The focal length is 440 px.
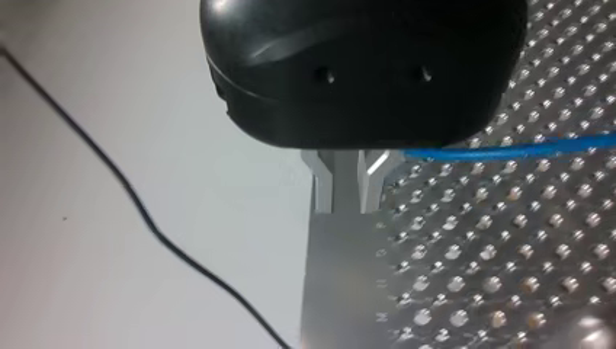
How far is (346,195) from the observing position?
12.12 inches

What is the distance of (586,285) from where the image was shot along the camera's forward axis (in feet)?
0.81

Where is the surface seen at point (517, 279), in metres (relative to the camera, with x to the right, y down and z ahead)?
(0.118, 0.053, 0.255)

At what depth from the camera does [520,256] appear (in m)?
0.26

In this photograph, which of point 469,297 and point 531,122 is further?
point 531,122

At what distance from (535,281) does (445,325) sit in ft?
0.19

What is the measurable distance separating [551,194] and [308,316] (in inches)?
6.71

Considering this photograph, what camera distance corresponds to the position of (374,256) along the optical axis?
281 millimetres

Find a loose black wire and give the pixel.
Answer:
(144,218)

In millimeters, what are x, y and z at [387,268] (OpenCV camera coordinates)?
(46, 50, 276)

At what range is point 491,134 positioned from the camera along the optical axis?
307 millimetres

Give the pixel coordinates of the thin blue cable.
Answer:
[507, 149]

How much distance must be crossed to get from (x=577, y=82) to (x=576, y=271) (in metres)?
0.14

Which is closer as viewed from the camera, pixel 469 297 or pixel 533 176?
pixel 469 297

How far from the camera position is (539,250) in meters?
0.26

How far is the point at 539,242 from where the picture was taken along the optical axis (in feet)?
0.86

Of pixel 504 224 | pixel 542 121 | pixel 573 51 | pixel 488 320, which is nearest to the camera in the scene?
pixel 488 320

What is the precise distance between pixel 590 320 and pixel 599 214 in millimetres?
65

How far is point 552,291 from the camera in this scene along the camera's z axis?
0.25m
